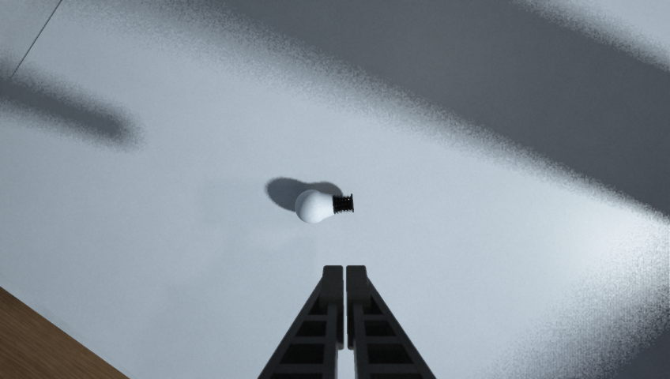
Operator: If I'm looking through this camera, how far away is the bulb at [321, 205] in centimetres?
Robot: 18.9 cm.
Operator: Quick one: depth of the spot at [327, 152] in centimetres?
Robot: That's 20.1 cm.
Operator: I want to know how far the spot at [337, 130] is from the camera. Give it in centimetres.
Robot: The spot at [337, 130] sits about 19.8 cm away.
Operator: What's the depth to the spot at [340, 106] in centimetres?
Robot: Close to 19.5 cm.
